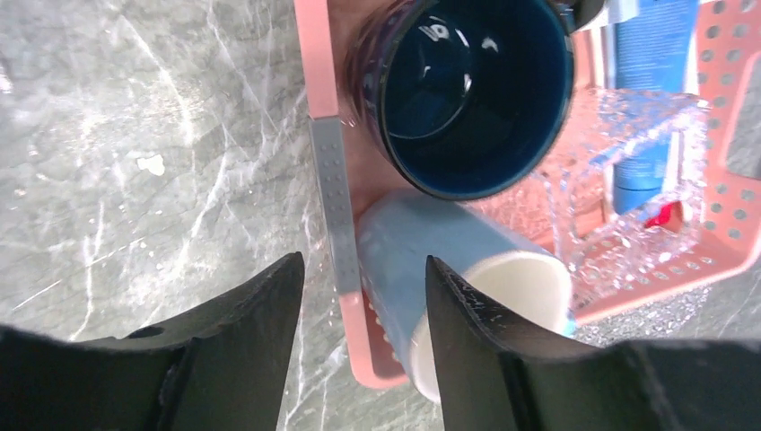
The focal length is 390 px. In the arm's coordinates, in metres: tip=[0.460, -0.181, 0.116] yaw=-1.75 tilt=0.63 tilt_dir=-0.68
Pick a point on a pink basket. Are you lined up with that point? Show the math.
Pink basket: pixel (725, 253)
Spot straight below the gripper: (350, 243)
Gap right in the image ~ 0.280 m
Gap up in the image ~ -0.048 m
Image right, in the arm's axes = (cos(yaw), sin(yaw)) = (cos(-1.75), sin(-1.75)) = (-0.178, -0.984)
Image up, in the arm's axes = (-sin(yaw), cos(yaw)) = (0.984, -0.178)
Move = gap right * image right + gap up * image up = 0.280 * (-0.178, -0.984) + (-0.048) * (0.984, -0.178) = (-0.097, -0.267) m
New position = tip + move = (0.460, -0.181) + (-0.097, -0.267) = (0.363, -0.448) m
Distance to move = sqrt((-0.097)**2 + (-0.267)**2) = 0.284 m
Lined up (within 0.02 m)? 0.284 >= 0.02, so no
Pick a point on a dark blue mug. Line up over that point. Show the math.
Dark blue mug: pixel (460, 65)
Spot straight below the gripper: (350, 243)
Gap right in the image ~ 0.083 m
Gap up in the image ~ 0.075 m
Image right, in the arm's axes = (cos(yaw), sin(yaw)) = (cos(-1.75), sin(-1.75)) = (-0.178, -0.984)
Image up, in the arm's axes = (-sin(yaw), cos(yaw)) = (0.984, -0.178)
Move = gap right * image right + gap up * image up = 0.083 * (-0.178, -0.984) + 0.075 * (0.984, -0.178) = (0.059, -0.095) m
New position = tip + move = (0.460, -0.181) + (0.059, -0.095) = (0.519, -0.276) m
Distance to move = sqrt(0.059**2 + (-0.095)**2) = 0.112 m
Lined up already (within 0.02 m)? 0.112 >= 0.02, so no
